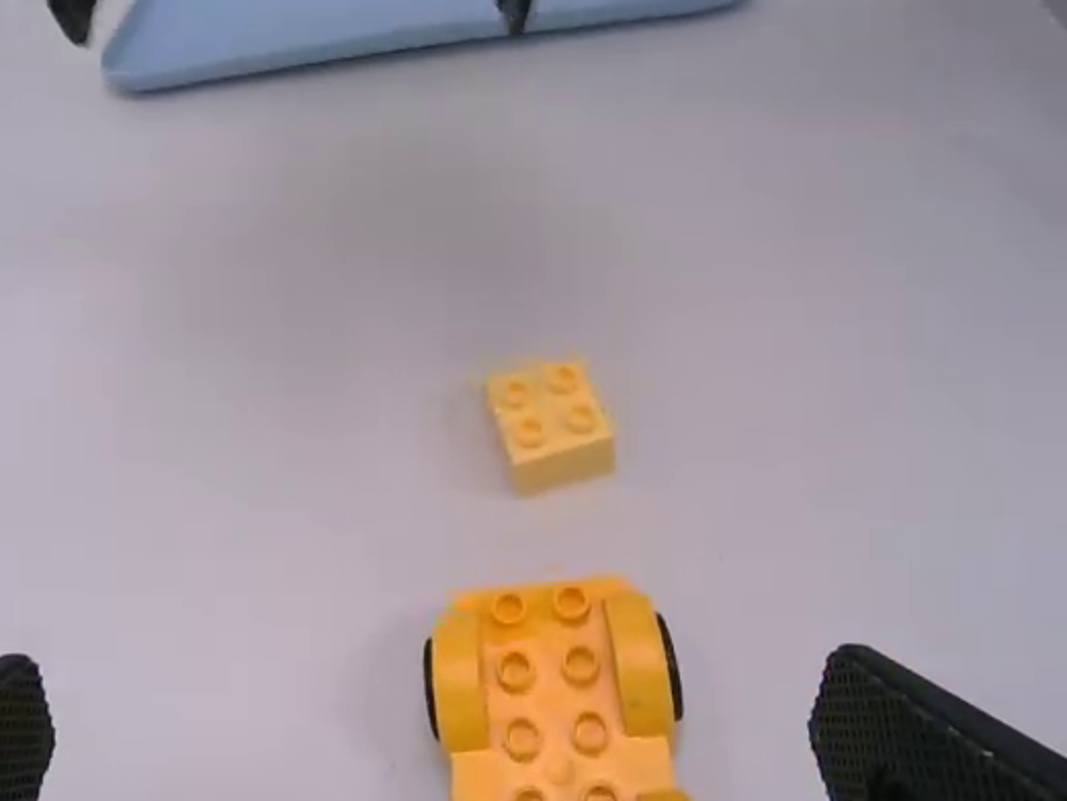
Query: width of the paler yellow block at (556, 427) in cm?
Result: 3.2 centimeters
